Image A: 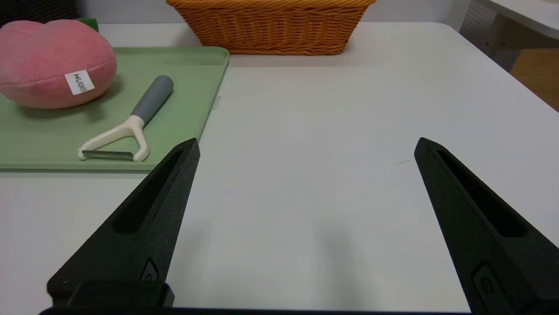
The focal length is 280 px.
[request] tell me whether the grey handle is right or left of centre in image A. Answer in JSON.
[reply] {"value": "left"}
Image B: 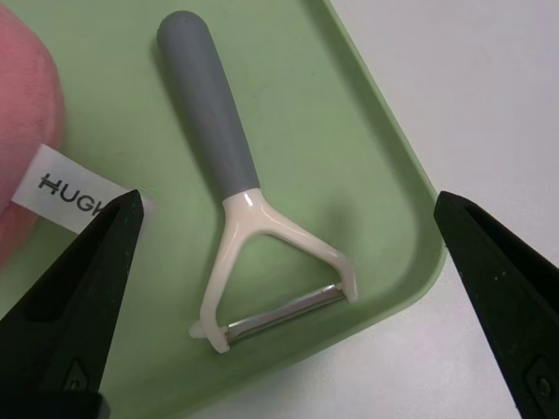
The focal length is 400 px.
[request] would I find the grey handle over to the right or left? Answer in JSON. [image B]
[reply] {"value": "left"}
